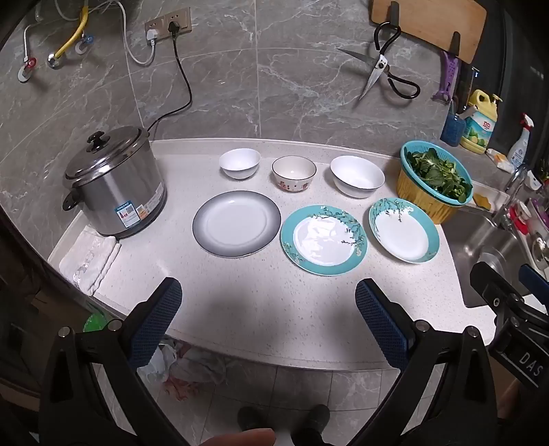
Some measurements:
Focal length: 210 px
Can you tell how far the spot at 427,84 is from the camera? 39 cm
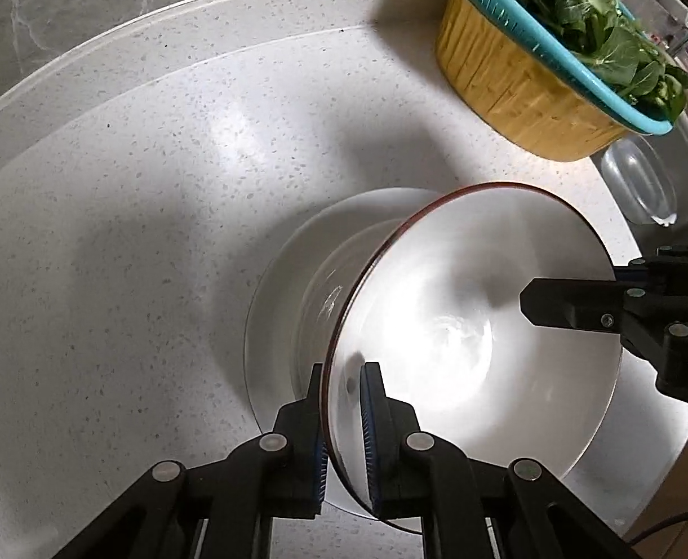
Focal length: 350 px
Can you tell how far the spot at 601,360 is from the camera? 14 cm
